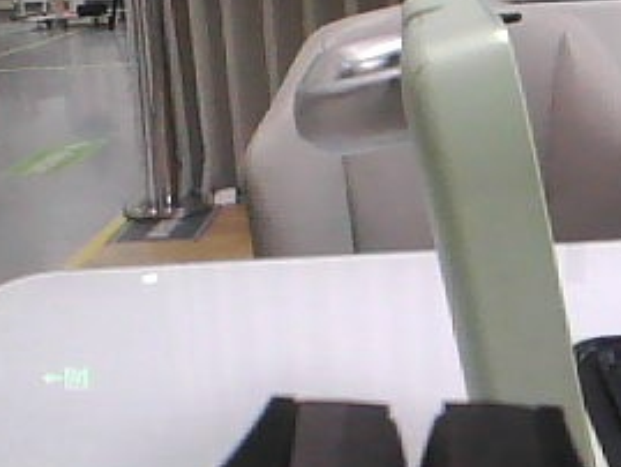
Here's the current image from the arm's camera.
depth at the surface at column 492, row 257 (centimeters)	30.4
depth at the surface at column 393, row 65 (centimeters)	34.9
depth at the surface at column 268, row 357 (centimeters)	74.7
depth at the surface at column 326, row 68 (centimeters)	38.0
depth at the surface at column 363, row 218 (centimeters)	137.0
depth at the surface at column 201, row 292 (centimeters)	88.5
